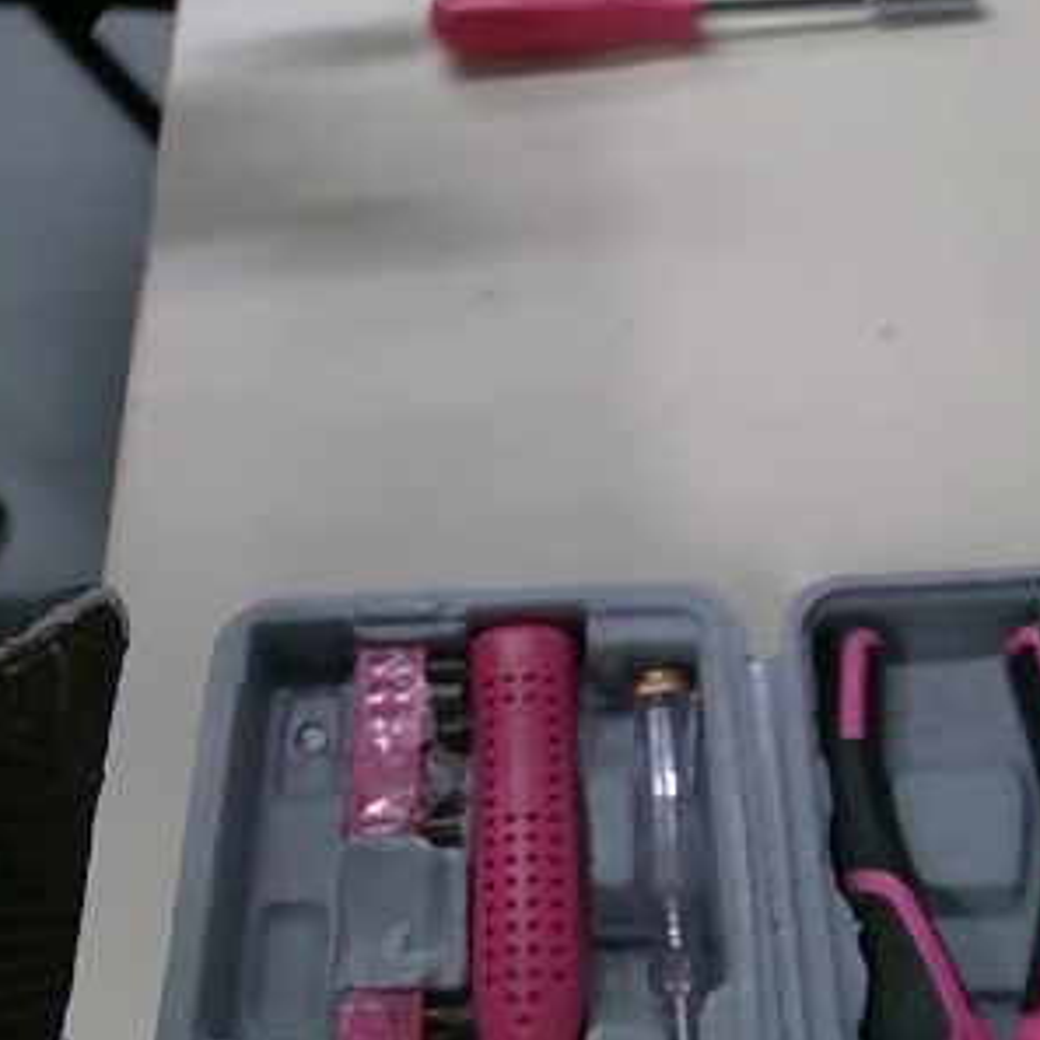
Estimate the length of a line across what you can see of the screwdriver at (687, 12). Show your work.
Real size: about 17.9 cm
Endpoints: (432, 22), (981, 2)
Size in pixels = sqrt((981 - 432)^2 + (22 - 2)^2) = 549 px
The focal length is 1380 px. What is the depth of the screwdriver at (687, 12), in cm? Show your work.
Distance from the camera = focal length * real size / size in pixels = 1380 * 17.9 / 549 = 45.0 cm
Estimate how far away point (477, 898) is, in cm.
27.9
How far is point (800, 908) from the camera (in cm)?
27.0
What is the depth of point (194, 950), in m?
0.279
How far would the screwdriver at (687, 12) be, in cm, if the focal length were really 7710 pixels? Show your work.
Distance from the camera = focal length * real size / size in pixels = 7710 * 17.9 / 549 = 251.4 cm
